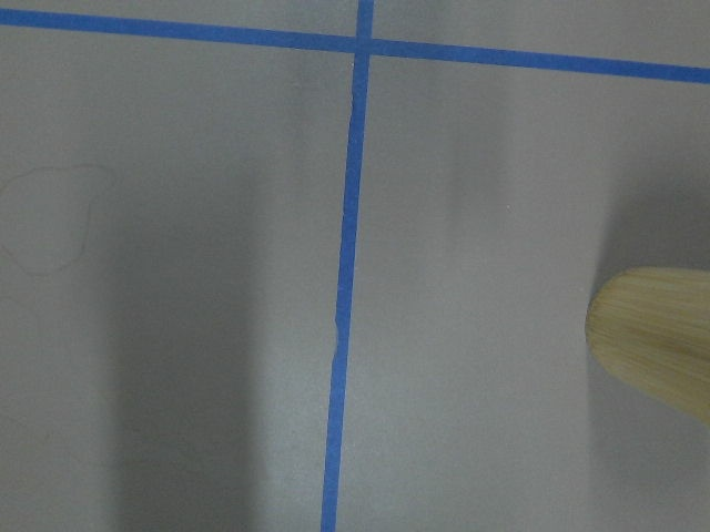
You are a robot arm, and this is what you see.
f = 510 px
1. What's the distance to point (546, 126) from the camera position (inches)?
13.3 in
2. How far do you reckon point (546, 126) is from point (82, 396) (inches)?
13.9 in
3. Straight-line distance, point (482, 307) to point (301, 482) (inches)?
6.7 in
4. Estimate depth: point (482, 307). In inches, please.
13.5 in
5. distance from camera to point (301, 482) (inches)?
13.6 in
6. Could you estimate how far point (82, 396) is from the camera (inches)?
13.3 in
